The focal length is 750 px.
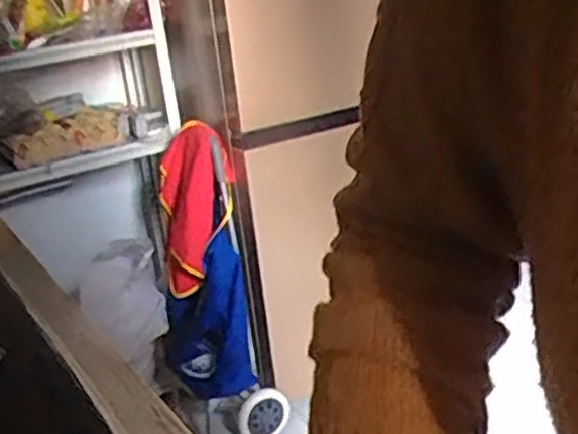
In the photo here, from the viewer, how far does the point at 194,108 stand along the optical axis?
67.40 inches

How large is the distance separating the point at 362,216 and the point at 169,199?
1.400 m

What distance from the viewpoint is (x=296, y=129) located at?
1.721 m

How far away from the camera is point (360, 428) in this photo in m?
0.298

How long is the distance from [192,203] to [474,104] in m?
1.389

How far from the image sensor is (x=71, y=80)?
5.497 ft

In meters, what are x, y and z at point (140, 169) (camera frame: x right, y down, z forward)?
(-0.400, -0.129, 2.019)

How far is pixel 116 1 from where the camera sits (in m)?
1.699

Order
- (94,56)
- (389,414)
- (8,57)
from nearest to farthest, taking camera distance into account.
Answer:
1. (389,414)
2. (8,57)
3. (94,56)

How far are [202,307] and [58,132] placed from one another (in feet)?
1.690

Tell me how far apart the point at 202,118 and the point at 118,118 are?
209 millimetres

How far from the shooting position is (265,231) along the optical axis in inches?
68.30

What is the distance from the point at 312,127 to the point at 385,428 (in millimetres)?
1471

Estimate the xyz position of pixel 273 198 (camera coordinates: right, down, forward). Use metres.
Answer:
(-0.035, -0.043, 1.734)

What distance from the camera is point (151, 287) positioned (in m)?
1.872

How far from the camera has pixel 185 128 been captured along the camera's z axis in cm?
172.0

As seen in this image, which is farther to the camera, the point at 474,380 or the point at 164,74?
the point at 164,74

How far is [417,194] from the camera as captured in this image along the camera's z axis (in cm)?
31.0

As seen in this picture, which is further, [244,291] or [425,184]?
[244,291]

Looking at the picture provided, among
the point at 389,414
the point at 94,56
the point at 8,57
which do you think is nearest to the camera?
the point at 389,414

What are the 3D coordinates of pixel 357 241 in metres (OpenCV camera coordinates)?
(0.030, 0.011, 0.331)

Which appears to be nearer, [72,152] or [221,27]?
[221,27]

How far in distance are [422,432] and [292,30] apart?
147.6cm
